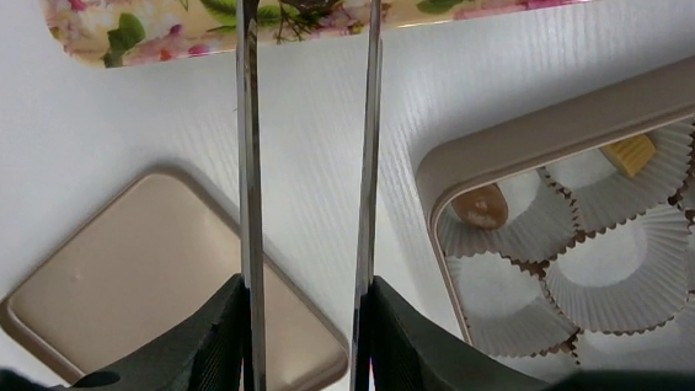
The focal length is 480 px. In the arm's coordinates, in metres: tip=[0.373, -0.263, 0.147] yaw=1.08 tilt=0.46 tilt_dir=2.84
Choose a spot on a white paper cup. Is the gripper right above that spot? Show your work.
White paper cup: pixel (620, 280)
Where the gripper would land: (329, 164)
Gap right in the image ≈ 0.171 m
Gap up in the image ≈ -0.064 m
Image right, in the arm's axes = (cos(yaw), sin(yaw)) = (cos(1.08), sin(1.08)) = (0.471, 0.882)
Image up, in the arm's axes = (-sin(yaw), cos(yaw)) = (-0.882, 0.471)
Move = gap right × image right + gap up × image up = 0.171 × (0.471, 0.882) + (-0.064) × (-0.882, 0.471) = (0.137, 0.121) m
Goal = tip + move = (0.373, -0.263) + (0.137, 0.121) = (0.510, -0.142) m
Length of the move = √(0.137² + 0.121²) = 0.183 m
Lined up (within 0.02 m)? 0.183 ≥ 0.02, so no
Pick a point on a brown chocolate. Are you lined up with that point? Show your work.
Brown chocolate: pixel (481, 207)
Where the gripper would land: (329, 164)
Gap right in the image ≈ 0.080 m
Gap up in the image ≈ -0.015 m
Image right, in the arm's axes = (cos(yaw), sin(yaw)) = (cos(1.08), sin(1.08)) = (0.471, 0.882)
Image up, in the arm's axes = (-sin(yaw), cos(yaw)) = (-0.882, 0.471)
Move = gap right × image right + gap up × image up = 0.080 × (0.471, 0.882) + (-0.015) × (-0.882, 0.471) = (0.051, 0.063) m
Goal = tip + move = (0.373, -0.263) + (0.051, 0.063) = (0.424, -0.200) m
Length of the move = √(0.051² + 0.063²) = 0.081 m
Lined up (within 0.02 m)? 0.081 ≥ 0.02, so no
